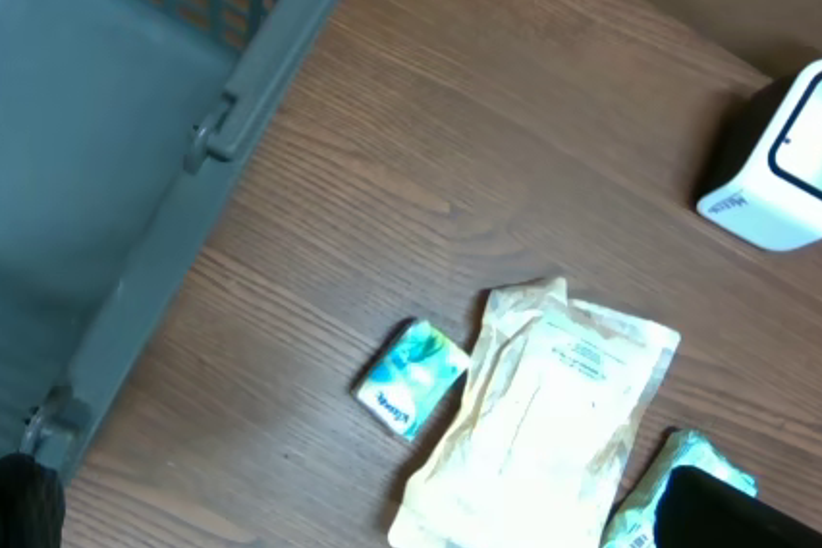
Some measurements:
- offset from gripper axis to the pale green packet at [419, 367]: right: 5 centimetres, down: 18 centimetres
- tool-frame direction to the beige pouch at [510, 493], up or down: down
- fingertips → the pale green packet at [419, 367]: 35 centimetres
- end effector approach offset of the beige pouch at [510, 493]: 25 centimetres
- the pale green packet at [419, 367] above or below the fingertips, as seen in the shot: above
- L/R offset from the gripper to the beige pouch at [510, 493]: right: 11 centimetres
